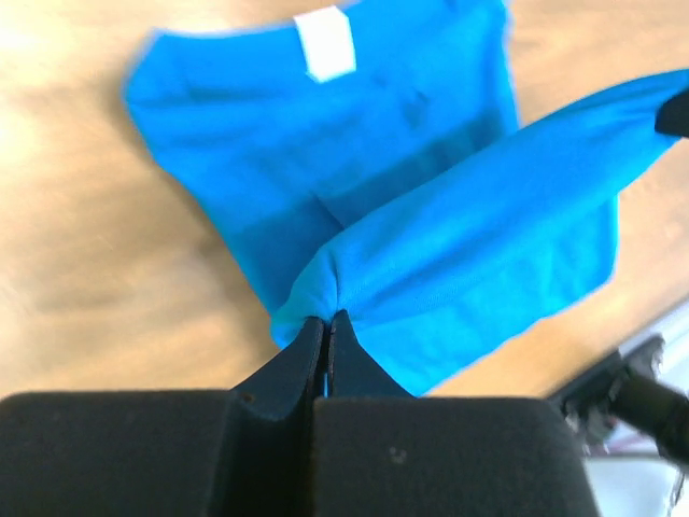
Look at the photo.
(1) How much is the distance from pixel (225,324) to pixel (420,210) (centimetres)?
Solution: ~11.9 centimetres
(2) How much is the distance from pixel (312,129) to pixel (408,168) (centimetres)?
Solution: ~6.6 centimetres
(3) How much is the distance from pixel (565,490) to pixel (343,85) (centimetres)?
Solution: ~21.3 centimetres
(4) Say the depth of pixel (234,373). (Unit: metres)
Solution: Roughly 0.229 metres.
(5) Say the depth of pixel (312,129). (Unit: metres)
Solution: 0.213 metres from the camera.
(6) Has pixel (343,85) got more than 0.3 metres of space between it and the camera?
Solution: No.
